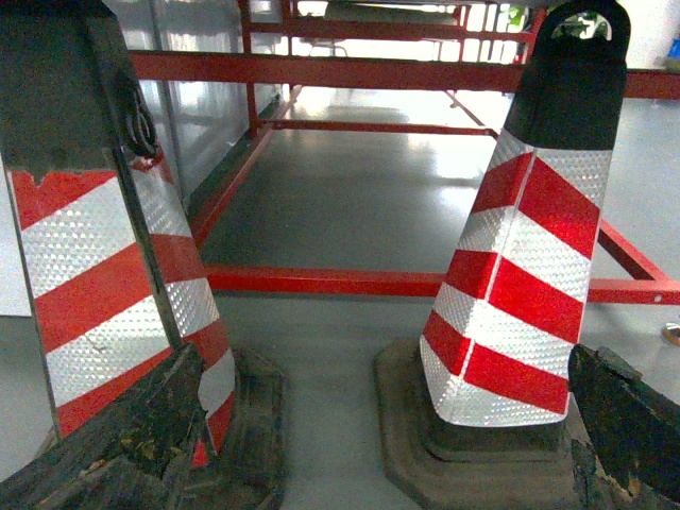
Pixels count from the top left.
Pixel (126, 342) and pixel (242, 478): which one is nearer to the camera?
pixel (126, 342)
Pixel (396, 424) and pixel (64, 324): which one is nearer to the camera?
pixel (64, 324)
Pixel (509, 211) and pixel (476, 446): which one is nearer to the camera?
pixel (509, 211)
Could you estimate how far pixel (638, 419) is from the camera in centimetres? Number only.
7.8
